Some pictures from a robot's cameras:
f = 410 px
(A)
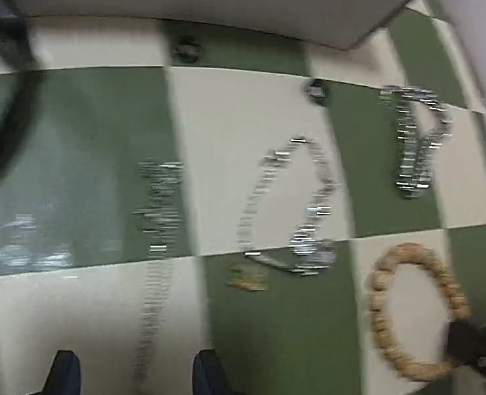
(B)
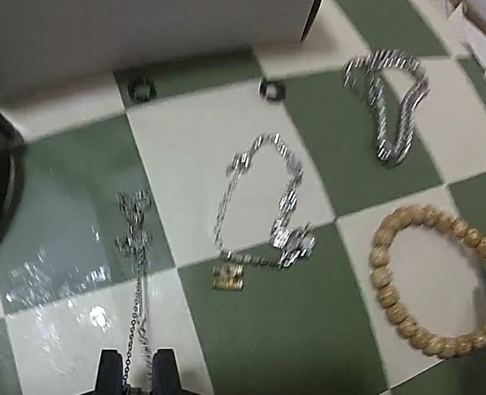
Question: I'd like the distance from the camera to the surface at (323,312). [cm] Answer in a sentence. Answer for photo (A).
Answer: The scene depth at the surface at (323,312) is 16.6 cm.

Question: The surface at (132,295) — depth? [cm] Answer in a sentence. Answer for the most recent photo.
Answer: The camera is separated from the surface at (132,295) by 15.8 cm.

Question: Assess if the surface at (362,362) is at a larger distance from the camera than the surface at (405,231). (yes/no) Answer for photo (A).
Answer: No.

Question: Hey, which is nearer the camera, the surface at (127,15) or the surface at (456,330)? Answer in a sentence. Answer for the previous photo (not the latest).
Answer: Comparing the surface at (127,15) and the surface at (456,330), the smaller distance from the camera belongs to the surface at (127,15).

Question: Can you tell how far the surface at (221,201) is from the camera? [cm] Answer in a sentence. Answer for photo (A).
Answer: The distance between the camera and the surface at (221,201) comes out to 15.7 cm.

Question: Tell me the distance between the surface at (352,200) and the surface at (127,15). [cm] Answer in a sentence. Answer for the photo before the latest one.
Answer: The segment joining the surface at (352,200) and the surface at (127,15) has a length of 12.9 cm.

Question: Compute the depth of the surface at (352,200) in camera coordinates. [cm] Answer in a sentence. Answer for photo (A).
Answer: The depth of the surface at (352,200) is 18.8 cm.

